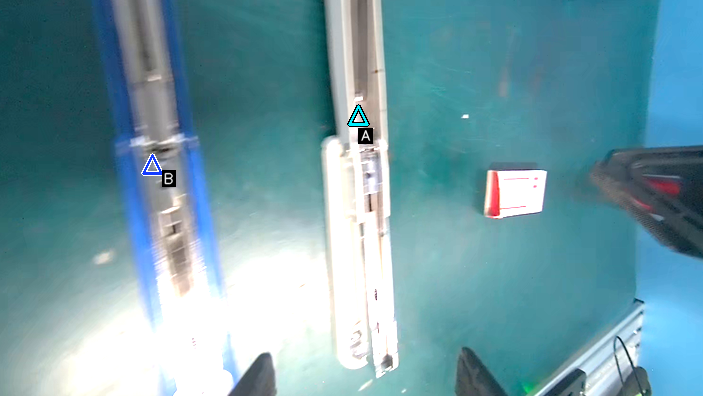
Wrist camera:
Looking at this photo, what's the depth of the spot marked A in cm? around 17.7 centimeters
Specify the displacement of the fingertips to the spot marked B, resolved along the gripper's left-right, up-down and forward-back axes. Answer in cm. left by 9.4 centimeters, up by 3.0 centimeters, forward by 7.2 centimeters
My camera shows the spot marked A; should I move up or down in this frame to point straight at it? up
